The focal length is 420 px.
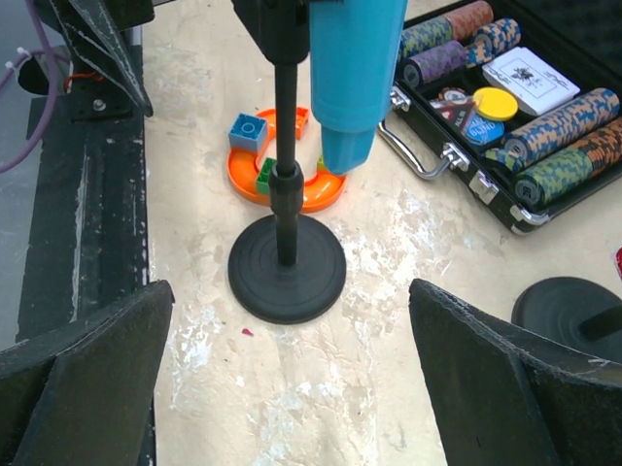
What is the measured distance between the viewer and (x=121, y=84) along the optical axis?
0.259 meters

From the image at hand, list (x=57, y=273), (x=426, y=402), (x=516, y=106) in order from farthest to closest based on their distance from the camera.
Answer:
(x=516, y=106)
(x=57, y=273)
(x=426, y=402)

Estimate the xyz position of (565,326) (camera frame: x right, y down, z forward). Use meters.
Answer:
(0.217, 0.080, 0.367)

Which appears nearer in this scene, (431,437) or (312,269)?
(431,437)

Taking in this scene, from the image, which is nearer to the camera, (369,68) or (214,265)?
(369,68)

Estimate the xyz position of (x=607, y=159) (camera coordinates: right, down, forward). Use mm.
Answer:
(296, -73, 431)

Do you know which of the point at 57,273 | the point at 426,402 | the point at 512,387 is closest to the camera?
the point at 512,387

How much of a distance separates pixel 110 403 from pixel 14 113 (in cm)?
50.8

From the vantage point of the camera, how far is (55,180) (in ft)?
1.403

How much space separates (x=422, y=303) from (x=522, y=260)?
12.92 inches

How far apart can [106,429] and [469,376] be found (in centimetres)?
8.8

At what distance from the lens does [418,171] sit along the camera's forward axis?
1.486 ft

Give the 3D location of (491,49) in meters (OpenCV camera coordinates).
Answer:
(0.218, -0.222, 0.521)

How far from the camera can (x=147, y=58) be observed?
1.760 ft

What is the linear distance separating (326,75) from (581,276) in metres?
0.369

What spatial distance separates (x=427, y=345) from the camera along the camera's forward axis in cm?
13.0

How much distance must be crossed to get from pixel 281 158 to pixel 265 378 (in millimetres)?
189

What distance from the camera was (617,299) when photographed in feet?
1.257

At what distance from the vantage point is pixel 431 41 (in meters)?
0.514

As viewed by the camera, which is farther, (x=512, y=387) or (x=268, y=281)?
(x=268, y=281)

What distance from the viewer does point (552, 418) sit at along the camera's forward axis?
7.1 centimetres

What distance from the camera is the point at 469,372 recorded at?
3.94 inches

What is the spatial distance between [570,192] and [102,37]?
422 millimetres
